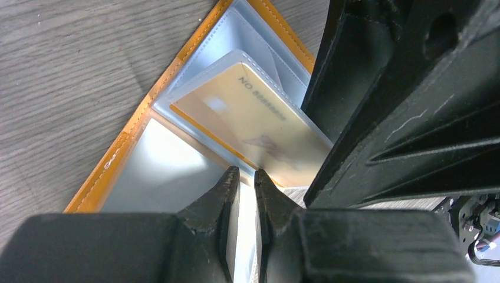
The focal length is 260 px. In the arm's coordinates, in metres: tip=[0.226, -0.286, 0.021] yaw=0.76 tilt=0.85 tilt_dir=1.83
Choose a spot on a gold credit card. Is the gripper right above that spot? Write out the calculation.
Gold credit card: at (240, 124)
Going straight down, the gripper lands at: (245, 173)
Gap right in the picture ≈ -0.017 m
Gap up in the picture ≈ 0.031 m
Picture right, in the arm's axes = (cos(yaw), sin(yaw)) = (cos(0.76), sin(0.76)) = (0.725, 0.689)
Picture up, in the arm's axes = (-sin(yaw), cos(yaw)) = (-0.689, 0.725)
Move = gap right × picture right + gap up × picture up = -0.017 × (0.725, 0.689) + 0.031 × (-0.689, 0.725) = (-0.034, 0.011) m
New position = tip + move = (0.226, -0.286) + (-0.034, 0.011) = (0.192, -0.275) m
Length of the move = √((-0.034)² + 0.011²) = 0.036 m
Lined up (within 0.02 m)? 0.036 ≥ 0.02, so no
